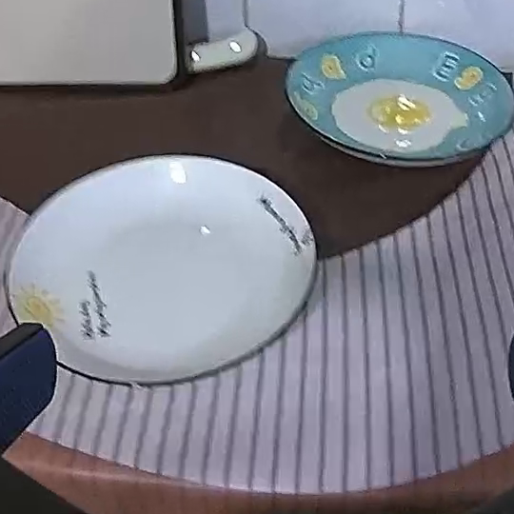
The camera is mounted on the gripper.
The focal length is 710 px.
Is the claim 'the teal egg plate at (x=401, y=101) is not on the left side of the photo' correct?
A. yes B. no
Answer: A. yes
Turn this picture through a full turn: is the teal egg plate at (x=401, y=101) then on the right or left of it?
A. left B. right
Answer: B. right
